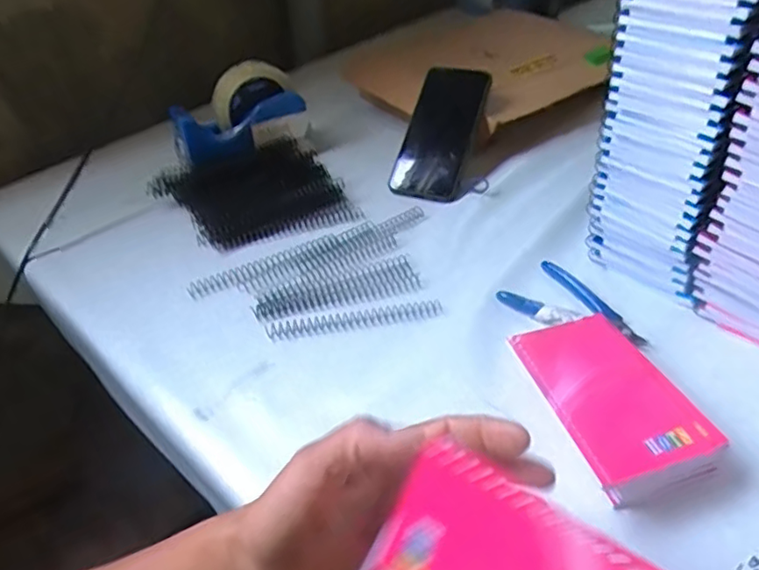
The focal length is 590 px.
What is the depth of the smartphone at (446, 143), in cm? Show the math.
Edges: (465, 69), (418, 198)
Real size across the line of sight ≈ 16.0 cm
Size in the image = √((465 - 418)² + (198 - 69)²) = 137 px
Distance = focal length · real size / size in the image = 590 · 16.0 / 137 = 68.9 cm
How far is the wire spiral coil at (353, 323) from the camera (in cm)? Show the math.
Edges: (265, 333), (441, 306)
Real size across the line of sight ≈ 15.8 cm
Size in the image = √((441 - 265)² + (333 - 306)²) = 178 px
Distance = focal length · real size / size in the image = 590 · 15.8 / 178 = 52.4 cm
